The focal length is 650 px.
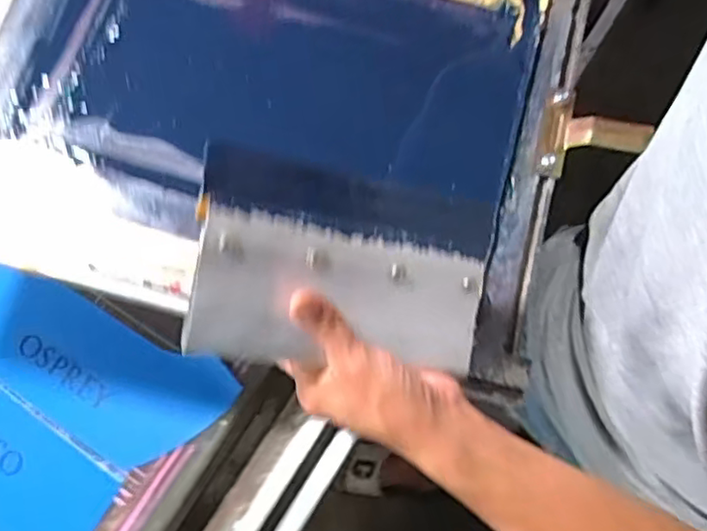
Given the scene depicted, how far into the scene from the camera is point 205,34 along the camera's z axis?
59.2 cm

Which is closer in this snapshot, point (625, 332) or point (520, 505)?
point (520, 505)

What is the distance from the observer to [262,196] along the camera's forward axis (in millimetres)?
390

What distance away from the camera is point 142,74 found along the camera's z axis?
57.0cm

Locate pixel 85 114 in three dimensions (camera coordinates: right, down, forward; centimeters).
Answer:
(-23.8, -13.4, 56.9)

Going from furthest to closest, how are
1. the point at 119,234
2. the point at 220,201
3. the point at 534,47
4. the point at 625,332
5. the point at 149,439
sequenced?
the point at 149,439, the point at 534,47, the point at 119,234, the point at 625,332, the point at 220,201

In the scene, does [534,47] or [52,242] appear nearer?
[52,242]

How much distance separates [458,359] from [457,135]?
0.224m

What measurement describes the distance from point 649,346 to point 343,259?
216 millimetres

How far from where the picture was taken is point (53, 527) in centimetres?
64.6

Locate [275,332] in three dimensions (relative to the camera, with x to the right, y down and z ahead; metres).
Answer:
(-0.049, 0.041, 0.399)

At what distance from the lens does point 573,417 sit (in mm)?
648

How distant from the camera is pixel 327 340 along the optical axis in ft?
1.270

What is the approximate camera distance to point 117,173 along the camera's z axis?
1.812ft

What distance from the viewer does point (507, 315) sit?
512 mm

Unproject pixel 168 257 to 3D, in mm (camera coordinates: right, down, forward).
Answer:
(-150, -7, 518)

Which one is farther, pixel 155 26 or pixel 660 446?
pixel 155 26

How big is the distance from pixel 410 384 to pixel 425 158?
9.56 inches

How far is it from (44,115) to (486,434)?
459 mm

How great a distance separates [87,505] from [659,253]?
0.578m

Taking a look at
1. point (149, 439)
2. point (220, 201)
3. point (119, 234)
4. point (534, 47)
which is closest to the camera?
point (220, 201)

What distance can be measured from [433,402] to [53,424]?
1.537 ft

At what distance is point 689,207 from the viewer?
0.357 metres
